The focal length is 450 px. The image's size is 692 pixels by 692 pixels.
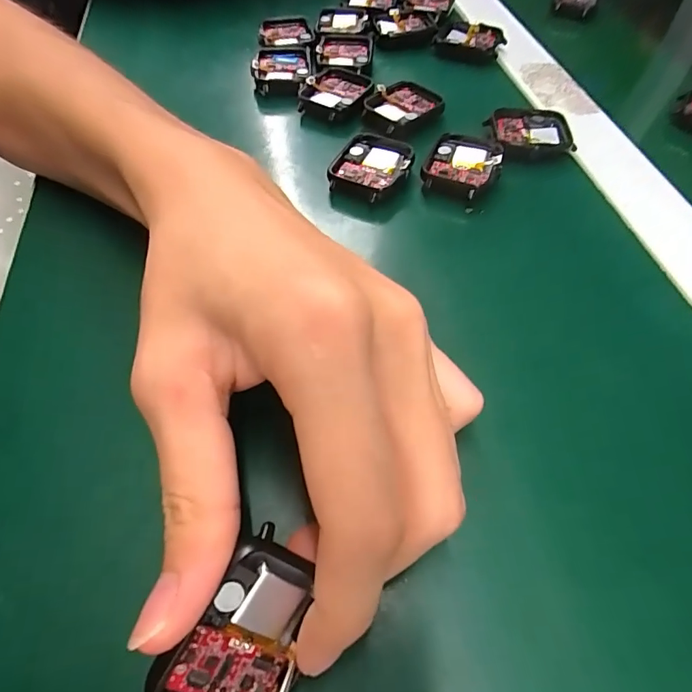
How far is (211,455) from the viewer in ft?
0.371

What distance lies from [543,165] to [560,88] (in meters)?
0.089

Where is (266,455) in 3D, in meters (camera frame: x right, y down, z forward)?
(-0.027, 0.037, 0.153)

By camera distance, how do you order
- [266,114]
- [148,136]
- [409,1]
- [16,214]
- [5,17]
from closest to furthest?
[148,136] → [5,17] → [266,114] → [409,1] → [16,214]

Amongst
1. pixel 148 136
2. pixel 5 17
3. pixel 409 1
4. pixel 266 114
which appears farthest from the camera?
pixel 409 1

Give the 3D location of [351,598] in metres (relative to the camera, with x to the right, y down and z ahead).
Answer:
(0.001, 0.057, 0.101)

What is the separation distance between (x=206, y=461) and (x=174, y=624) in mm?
35

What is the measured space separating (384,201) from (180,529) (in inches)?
7.16

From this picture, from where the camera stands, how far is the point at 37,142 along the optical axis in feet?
0.673

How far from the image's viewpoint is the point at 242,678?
114 mm

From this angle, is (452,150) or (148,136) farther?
(452,150)

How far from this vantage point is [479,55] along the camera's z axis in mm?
310

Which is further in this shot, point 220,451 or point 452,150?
point 452,150

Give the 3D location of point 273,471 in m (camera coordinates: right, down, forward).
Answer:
(-0.025, 0.043, 0.154)

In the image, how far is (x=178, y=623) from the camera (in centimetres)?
9.7

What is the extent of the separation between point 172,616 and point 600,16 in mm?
482

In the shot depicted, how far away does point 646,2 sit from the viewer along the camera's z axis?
98.0 cm

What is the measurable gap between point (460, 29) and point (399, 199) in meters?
0.183

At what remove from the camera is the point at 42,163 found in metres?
0.219

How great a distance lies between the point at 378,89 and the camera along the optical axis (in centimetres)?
27.1

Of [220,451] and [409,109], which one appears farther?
[409,109]

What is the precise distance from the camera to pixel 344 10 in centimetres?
33.3

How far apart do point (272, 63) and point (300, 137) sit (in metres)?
0.071
